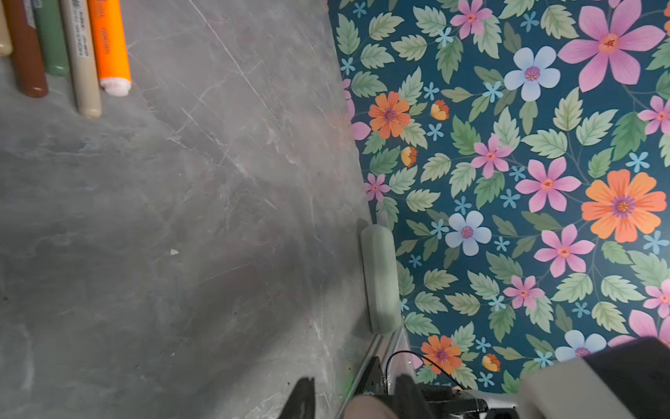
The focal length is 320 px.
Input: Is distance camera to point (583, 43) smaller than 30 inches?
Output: yes
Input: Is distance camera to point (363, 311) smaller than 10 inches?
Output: no
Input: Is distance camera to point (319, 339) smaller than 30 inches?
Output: yes
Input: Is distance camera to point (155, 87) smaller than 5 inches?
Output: no
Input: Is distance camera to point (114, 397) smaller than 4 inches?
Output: no
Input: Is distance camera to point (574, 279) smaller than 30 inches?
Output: yes
